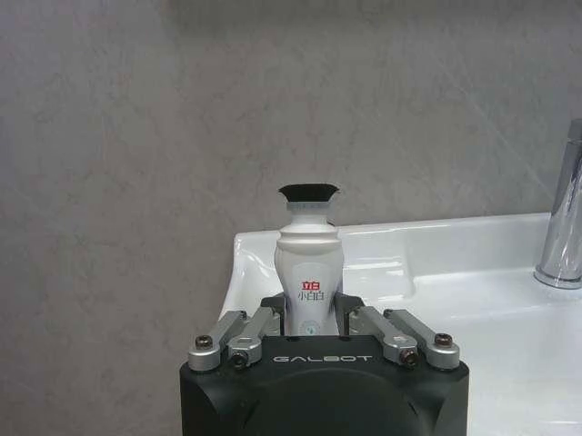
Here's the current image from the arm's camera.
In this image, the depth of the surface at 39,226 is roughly 446 millimeters.
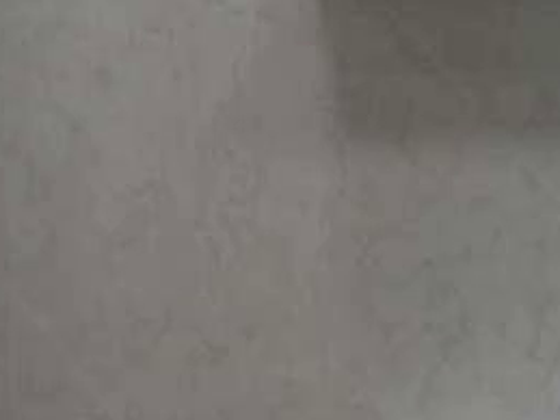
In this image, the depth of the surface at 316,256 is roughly 665 millimeters.
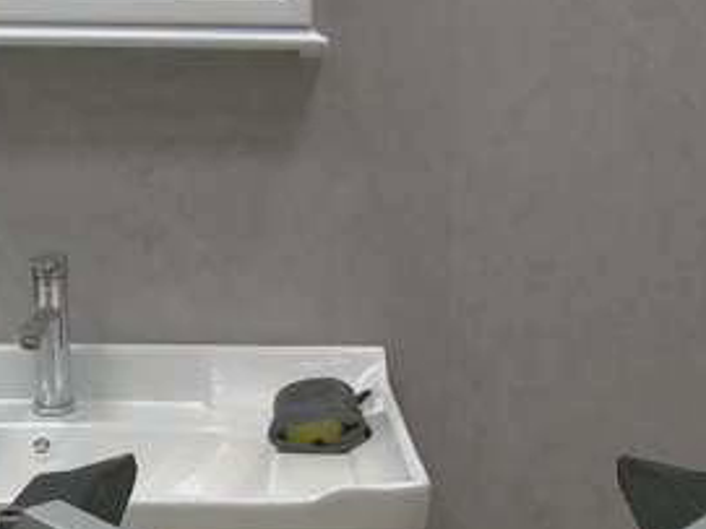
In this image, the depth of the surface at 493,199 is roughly 1289 millimeters.
